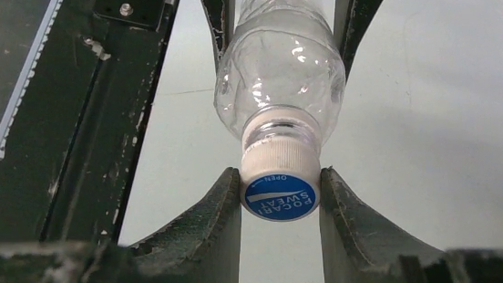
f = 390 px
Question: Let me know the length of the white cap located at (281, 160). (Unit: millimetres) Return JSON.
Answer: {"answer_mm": 42}

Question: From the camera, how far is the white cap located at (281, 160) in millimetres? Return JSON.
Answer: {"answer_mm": 131}

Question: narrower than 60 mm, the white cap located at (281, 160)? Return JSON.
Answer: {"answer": true}

